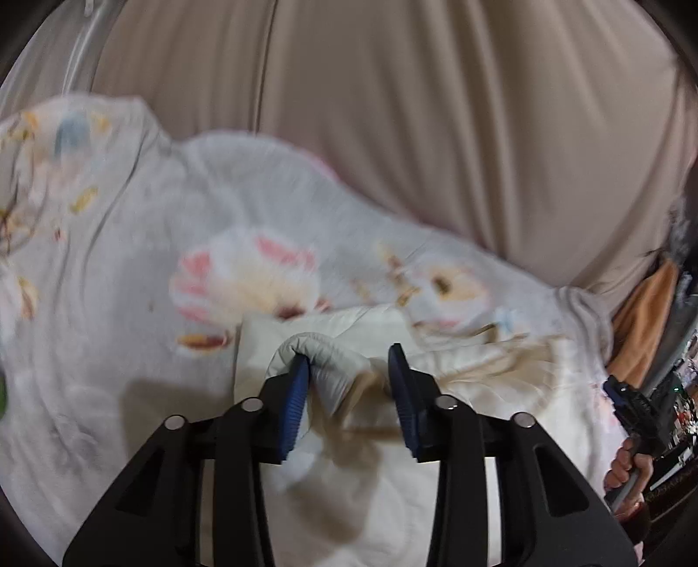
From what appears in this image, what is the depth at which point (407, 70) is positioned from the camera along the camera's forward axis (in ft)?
1.074

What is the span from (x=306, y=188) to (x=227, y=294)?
0.238 m

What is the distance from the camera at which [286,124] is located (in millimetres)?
427

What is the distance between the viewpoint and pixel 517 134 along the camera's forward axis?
1.236 ft

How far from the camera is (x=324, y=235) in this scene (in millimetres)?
416

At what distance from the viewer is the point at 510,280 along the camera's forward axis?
0.600 meters

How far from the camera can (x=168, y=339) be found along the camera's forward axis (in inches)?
8.56

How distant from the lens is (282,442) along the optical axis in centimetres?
6.5

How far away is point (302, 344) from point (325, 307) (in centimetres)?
22.0

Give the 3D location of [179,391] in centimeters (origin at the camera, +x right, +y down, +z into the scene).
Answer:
(-14.6, 8.8, 19.1)

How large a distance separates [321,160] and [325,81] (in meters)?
0.159

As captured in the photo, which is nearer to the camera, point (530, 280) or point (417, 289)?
point (417, 289)

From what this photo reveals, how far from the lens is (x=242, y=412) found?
70 millimetres

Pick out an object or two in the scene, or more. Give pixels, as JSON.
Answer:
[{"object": "cream garment", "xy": [331, 457]}]

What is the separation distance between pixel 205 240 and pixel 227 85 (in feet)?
1.024

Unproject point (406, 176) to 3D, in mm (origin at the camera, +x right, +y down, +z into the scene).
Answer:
(114, -219, 489)

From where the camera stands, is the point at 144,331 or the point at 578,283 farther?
the point at 578,283

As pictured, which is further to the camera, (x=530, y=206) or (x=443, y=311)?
(x=530, y=206)
